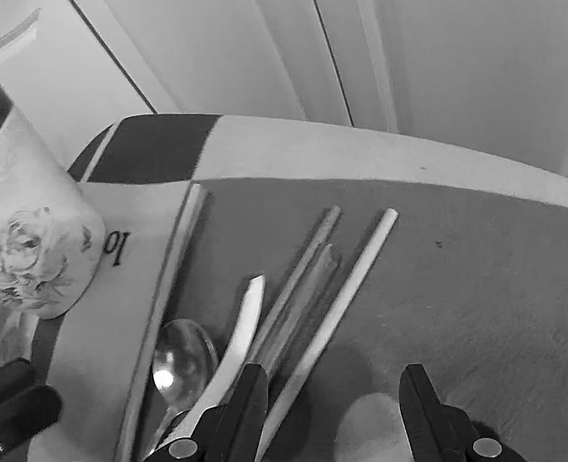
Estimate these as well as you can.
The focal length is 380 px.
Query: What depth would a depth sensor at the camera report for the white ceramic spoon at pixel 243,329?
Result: approximately 158 millimeters
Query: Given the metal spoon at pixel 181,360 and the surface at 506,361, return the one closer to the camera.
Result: the surface at 506,361
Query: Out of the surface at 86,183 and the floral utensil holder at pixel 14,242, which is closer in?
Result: the floral utensil holder at pixel 14,242
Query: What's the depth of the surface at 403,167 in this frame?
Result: approximately 187 millimeters
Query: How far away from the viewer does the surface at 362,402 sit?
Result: approximately 135 millimeters
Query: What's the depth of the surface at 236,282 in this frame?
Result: approximately 186 millimeters
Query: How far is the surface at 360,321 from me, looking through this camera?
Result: approximately 153 millimeters
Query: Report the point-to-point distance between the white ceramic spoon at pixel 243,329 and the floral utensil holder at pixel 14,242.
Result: approximately 139 millimeters
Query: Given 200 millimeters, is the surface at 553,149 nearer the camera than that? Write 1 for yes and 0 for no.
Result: 0
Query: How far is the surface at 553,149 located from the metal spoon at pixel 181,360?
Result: approximately 562 millimeters
